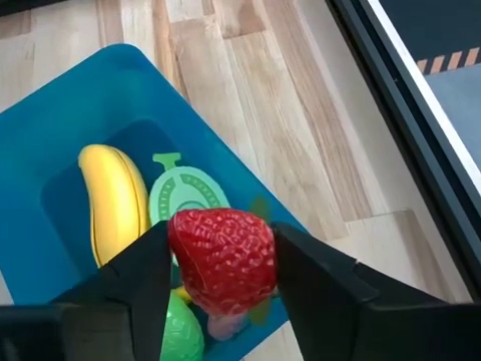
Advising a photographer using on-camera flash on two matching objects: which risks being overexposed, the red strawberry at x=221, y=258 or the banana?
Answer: the red strawberry
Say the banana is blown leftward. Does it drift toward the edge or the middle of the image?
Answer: the edge
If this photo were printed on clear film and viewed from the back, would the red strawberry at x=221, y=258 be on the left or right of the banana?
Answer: left
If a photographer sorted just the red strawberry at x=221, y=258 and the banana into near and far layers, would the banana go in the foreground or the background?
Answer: the background
